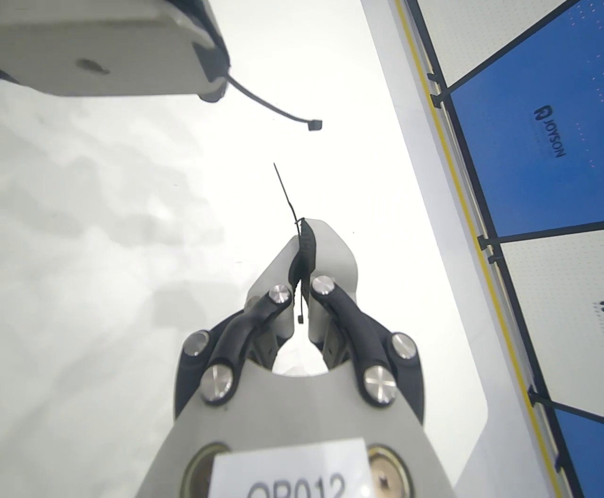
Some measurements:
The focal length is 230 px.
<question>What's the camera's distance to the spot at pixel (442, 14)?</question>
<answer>208 centimetres</answer>
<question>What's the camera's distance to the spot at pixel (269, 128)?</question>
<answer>29 centimetres</answer>
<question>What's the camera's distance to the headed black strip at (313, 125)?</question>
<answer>33 centimetres</answer>
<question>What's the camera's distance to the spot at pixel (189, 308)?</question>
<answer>20 centimetres</answer>
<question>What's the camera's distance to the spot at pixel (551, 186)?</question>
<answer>174 centimetres</answer>
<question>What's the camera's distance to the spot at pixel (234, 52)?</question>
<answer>28 centimetres</answer>
